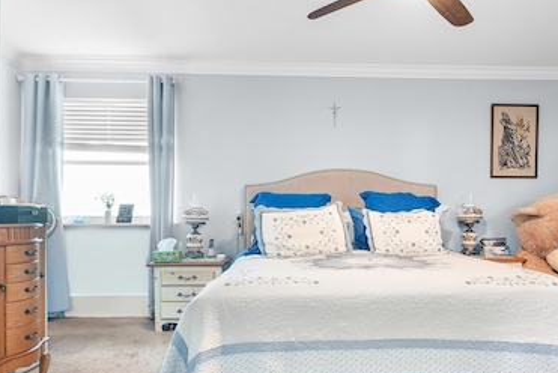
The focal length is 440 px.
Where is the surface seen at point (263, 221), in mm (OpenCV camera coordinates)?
(-105, 275, 3385)

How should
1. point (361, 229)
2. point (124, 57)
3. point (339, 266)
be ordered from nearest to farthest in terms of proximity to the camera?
point (339, 266) → point (361, 229) → point (124, 57)

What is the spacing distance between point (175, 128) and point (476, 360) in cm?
341

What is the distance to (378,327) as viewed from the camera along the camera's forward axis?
6.56 feet

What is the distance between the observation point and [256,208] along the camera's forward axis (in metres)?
3.65

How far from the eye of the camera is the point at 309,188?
4.35 meters

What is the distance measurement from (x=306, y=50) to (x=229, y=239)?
6.33 feet

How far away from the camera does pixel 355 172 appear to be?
14.3 feet

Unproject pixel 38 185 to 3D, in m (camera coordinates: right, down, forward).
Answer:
(-2.24, 0.01, 4.33)

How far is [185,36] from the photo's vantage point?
382 centimetres

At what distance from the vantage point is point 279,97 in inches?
177

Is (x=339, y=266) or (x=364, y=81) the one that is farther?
(x=364, y=81)

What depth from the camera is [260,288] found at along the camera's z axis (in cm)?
208

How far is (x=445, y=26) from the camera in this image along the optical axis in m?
3.42

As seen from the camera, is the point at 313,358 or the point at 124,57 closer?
the point at 313,358

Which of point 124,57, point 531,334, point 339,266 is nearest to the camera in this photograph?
point 531,334

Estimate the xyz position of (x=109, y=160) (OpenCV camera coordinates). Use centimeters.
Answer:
(-168, -25, 459)

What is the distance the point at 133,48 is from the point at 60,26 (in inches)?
24.4

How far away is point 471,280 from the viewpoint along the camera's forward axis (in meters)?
2.16

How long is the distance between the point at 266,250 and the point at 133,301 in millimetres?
1848

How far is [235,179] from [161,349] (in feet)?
5.75

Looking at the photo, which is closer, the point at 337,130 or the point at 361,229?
the point at 361,229

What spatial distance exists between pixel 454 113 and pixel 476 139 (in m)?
0.34
